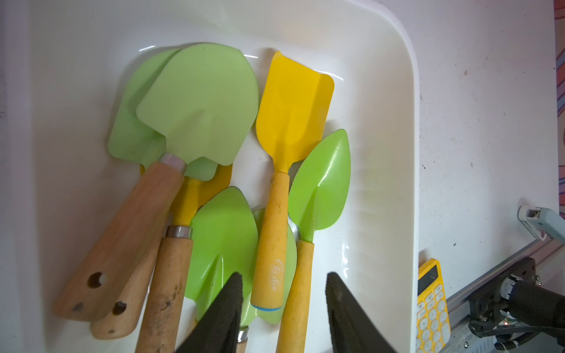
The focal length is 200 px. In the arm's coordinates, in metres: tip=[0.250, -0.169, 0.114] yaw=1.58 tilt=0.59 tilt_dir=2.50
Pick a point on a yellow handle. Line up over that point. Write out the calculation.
Yellow handle: pixel (271, 253)
Where the gripper would land: (249, 236)
Gap right in the image ≈ 0.014 m
Gap up in the image ≈ -0.007 m
Image right, in the arm's axes = (cos(yaw), sin(yaw)) = (cos(1.58), sin(1.58)) = (-0.009, 1.000)
Image up, in the arm's axes = (-sin(yaw), cos(yaw)) = (-1.000, -0.009)
Move = gap right * image right + gap up * image up = 0.014 * (-0.009, 1.000) + (-0.007) * (-1.000, -0.009) = (0.007, 0.014) m
Target = tip + move = (0.250, -0.169) + (0.007, 0.014) = (0.257, -0.155) m
Distance to move = sqrt(0.007^2 + 0.014^2) = 0.016 m
Lined up before the move (within 0.02 m)? 0.016 < 0.02, so yes
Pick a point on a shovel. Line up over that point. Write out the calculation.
Shovel: pixel (299, 90)
Where the gripper would land: (249, 236)
Gap right in the image ≈ 0.047 m
Gap up in the image ≈ 0.122 m
Image right, in the arm's axes = (cos(yaw), sin(yaw)) = (cos(1.58), sin(1.58)) = (-0.009, 1.000)
Image up, in the arm's axes = (-sin(yaw), cos(yaw)) = (-1.000, -0.009)
Move = gap right * image right + gap up * image up = 0.047 * (-0.009, 1.000) + 0.122 * (-1.000, -0.009) = (-0.122, 0.046) m
Target = tip + move = (0.250, -0.169) + (-0.122, 0.046) = (0.128, -0.123) m
Distance to move = sqrt((-0.122)^2 + 0.046^2) = 0.130 m
Lined up before the move (within 0.02 m)? 0.130 >= 0.02, so no
